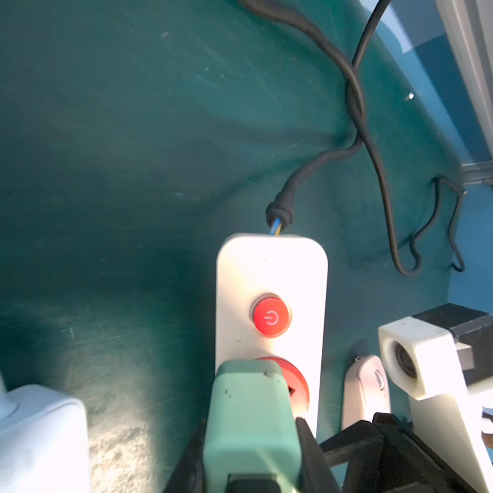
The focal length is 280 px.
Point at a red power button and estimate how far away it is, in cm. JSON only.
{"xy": [269, 312], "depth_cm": 10.6}
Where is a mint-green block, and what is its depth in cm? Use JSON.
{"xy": [253, 447], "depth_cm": 7.0}
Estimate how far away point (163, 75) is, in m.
0.128
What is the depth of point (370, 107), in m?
0.264
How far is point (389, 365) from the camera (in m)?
0.152
